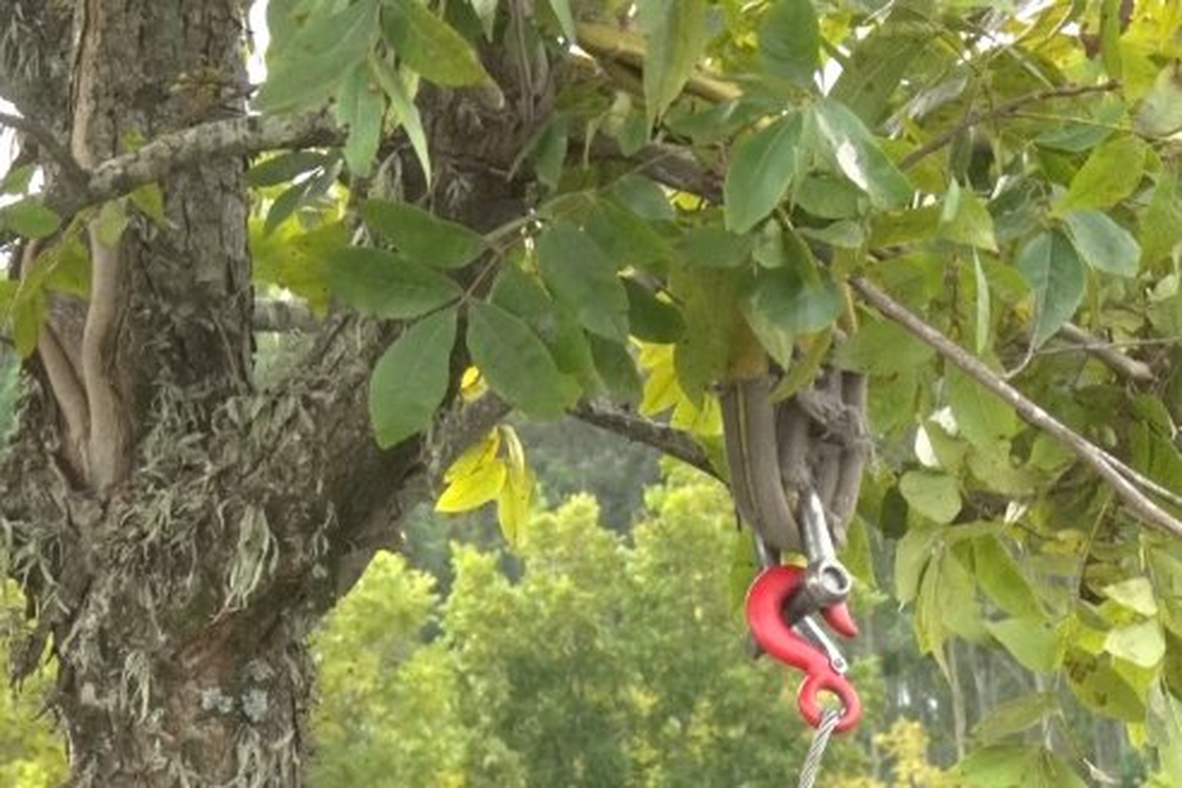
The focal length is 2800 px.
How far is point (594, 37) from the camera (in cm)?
192.7
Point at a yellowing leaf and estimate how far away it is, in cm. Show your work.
Position in the image: (515, 491)
Edge pixels: (515, 431), (515, 544)
Apparent size = 544 − 431 = 113 px
True size ≈ 11.1 cm
Depth = focal length × true size ÷ apparent size = 2800 × 11.1 ÷ 113 = 275.0 cm
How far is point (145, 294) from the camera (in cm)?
230.5
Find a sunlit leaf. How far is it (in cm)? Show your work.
Position in the image: (387, 284)
Edge pixels: (330, 272), (457, 296)
Apparent size = √((457 − 330)² + (296 − 272)²) = 129 px
True size ≈ 8.7 cm
Depth = focal length × true size ÷ apparent size = 2800 × 8.7 ÷ 129 = 188.8 cm
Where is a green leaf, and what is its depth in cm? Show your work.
Position in the image: (412, 378)
Edge pixels: (380, 445), (445, 311)
Apparent size = √((445 − 380)² + (445 − 311)²) = 149 px
True size ≈ 9.8 cm
Depth = focal length × true size ÷ apparent size = 2800 × 9.8 ÷ 149 = 184.2 cm
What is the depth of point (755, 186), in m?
1.719
